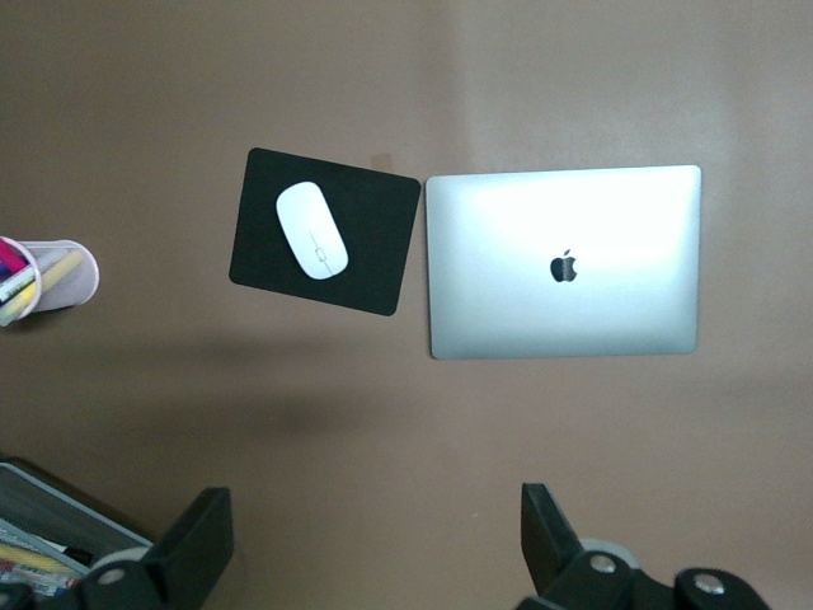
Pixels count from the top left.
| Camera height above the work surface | 576 millimeters. |
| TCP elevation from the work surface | 421 millimeters. |
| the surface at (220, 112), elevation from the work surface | 0 millimeters. |
